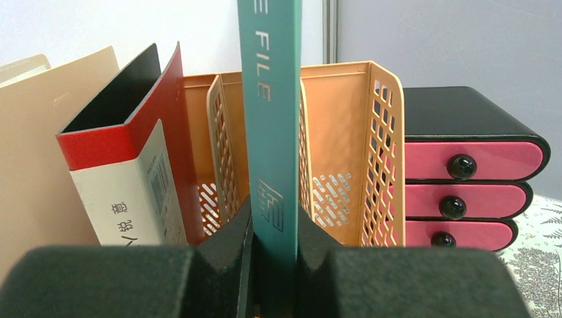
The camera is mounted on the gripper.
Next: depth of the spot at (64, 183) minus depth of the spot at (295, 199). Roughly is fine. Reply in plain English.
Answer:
With the spot at (295, 199) set to zero depth, the spot at (64, 183) sits at 0.12 m.
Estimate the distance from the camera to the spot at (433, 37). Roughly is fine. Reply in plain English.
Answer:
The distance from the camera to the spot at (433, 37) comes out to 0.59 m.
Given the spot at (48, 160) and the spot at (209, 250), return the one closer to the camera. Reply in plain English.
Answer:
Out of the spot at (48, 160) and the spot at (209, 250), closest to the camera is the spot at (209, 250).
